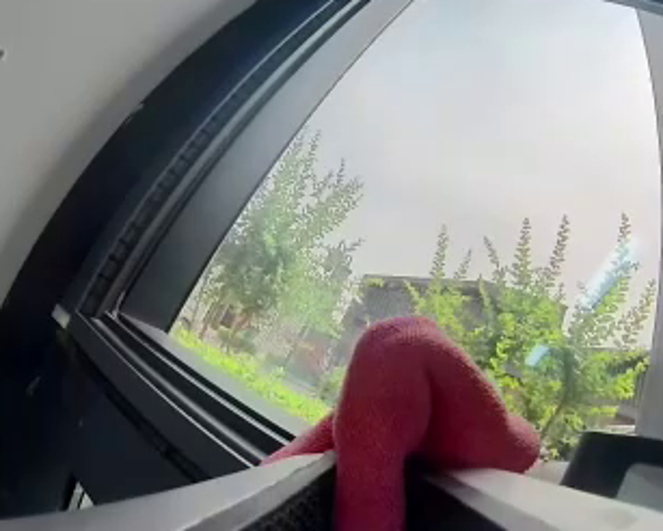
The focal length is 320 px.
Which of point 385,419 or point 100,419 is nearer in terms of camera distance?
point 385,419

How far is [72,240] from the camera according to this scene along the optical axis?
8.72 inches

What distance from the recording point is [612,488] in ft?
0.30

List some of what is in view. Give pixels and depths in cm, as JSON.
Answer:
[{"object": "red cloth", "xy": [396, 406], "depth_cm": 8.8}]

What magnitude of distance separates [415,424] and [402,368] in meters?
0.02

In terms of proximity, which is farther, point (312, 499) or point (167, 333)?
point (167, 333)

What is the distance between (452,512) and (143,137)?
31.3 cm

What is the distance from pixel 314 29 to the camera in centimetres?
31.8

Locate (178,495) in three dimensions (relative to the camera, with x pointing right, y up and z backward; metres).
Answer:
(-0.037, -0.051, -0.062)

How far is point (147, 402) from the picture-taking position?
0.14 m

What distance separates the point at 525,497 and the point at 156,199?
0.28 meters

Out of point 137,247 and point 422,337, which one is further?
point 137,247

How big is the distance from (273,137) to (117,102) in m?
0.15

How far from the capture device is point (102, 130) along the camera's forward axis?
226 mm

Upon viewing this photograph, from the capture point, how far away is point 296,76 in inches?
12.74

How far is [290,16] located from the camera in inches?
12.32

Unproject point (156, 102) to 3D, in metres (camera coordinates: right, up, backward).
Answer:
(-0.149, 0.139, -0.254)

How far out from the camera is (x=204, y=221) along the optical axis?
28.5cm
